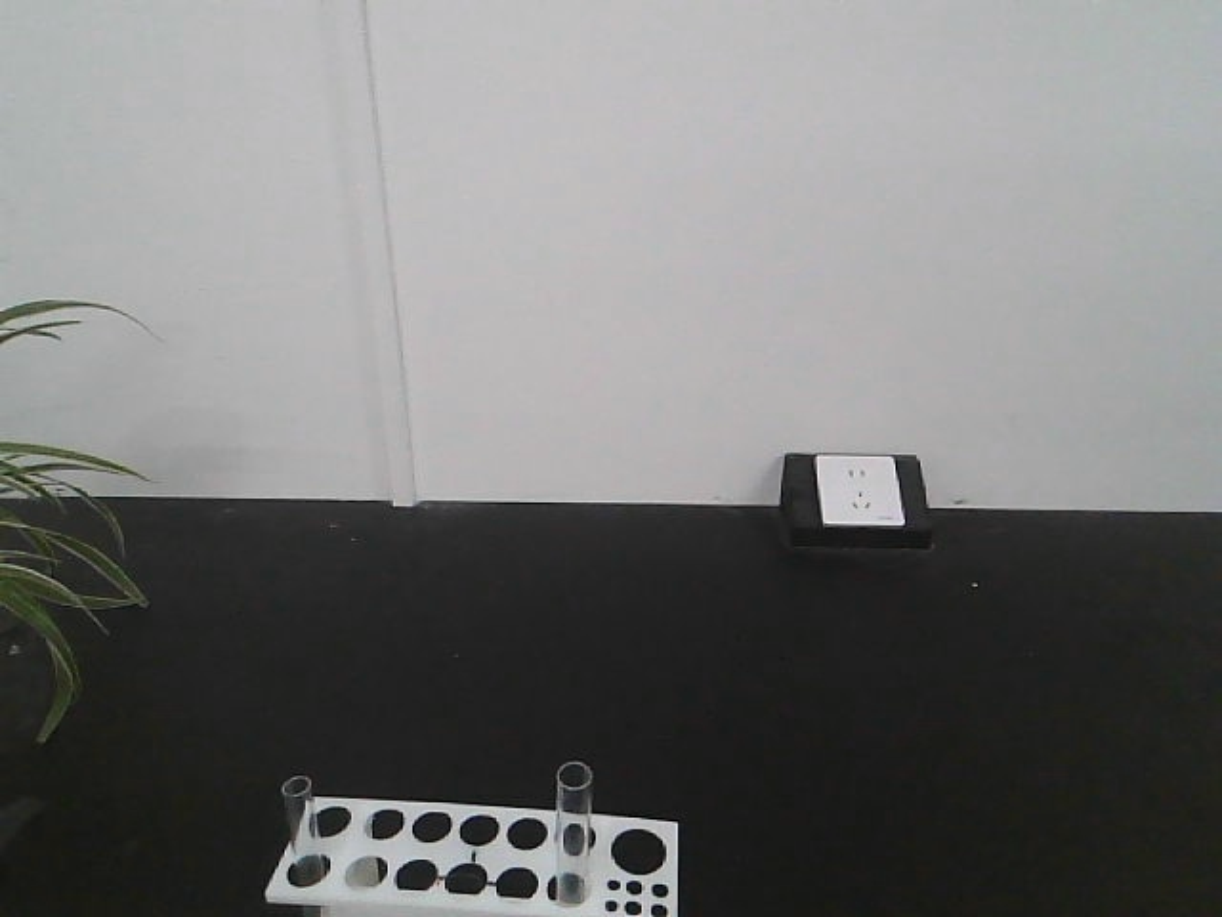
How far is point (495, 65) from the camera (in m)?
0.895
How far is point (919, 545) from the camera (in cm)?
99.4
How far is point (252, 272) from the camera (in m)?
0.997
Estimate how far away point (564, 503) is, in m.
1.090
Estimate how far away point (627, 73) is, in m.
0.896
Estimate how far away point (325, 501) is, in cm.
109.2
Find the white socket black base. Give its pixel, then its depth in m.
(871, 501), 0.997 m
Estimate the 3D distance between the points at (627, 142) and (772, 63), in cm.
15.4
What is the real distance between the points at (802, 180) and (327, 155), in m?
0.474
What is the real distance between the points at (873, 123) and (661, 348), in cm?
30.5
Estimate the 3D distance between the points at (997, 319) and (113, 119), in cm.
92.2
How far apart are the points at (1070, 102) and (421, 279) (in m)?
0.660
